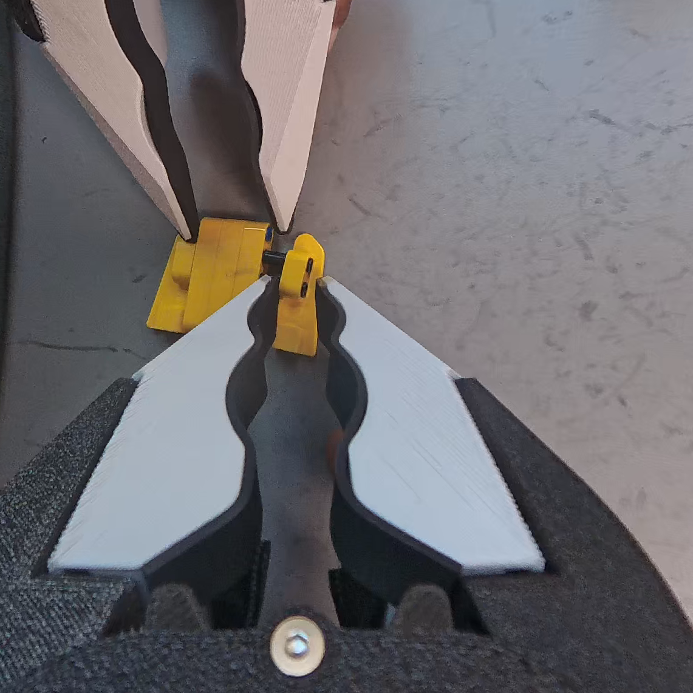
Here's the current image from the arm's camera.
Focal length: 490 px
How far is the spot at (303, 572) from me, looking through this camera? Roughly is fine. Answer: Depth: 15 cm.
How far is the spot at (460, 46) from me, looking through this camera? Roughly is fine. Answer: Depth: 15 cm.
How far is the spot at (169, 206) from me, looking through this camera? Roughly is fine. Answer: Depth: 14 cm.
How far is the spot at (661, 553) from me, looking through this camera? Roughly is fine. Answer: Depth: 14 cm.
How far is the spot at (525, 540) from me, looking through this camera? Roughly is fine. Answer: Depth: 7 cm.
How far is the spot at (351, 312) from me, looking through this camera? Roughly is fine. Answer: Depth: 12 cm.
